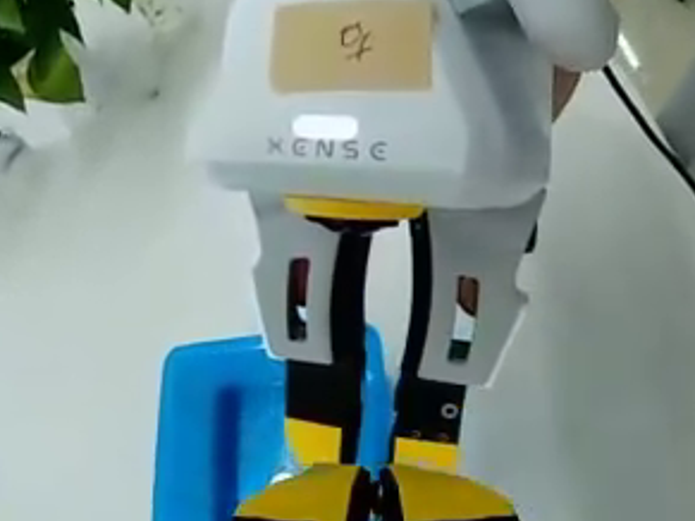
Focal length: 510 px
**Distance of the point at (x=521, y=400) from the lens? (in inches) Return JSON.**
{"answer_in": 10.1}

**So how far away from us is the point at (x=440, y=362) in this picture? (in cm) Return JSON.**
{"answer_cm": 14.9}

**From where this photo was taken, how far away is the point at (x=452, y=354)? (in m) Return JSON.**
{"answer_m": 0.150}

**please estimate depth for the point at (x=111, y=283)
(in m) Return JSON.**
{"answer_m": 0.387}

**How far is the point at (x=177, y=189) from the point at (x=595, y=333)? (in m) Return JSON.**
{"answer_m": 0.351}

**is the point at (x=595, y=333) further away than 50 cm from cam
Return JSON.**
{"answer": false}

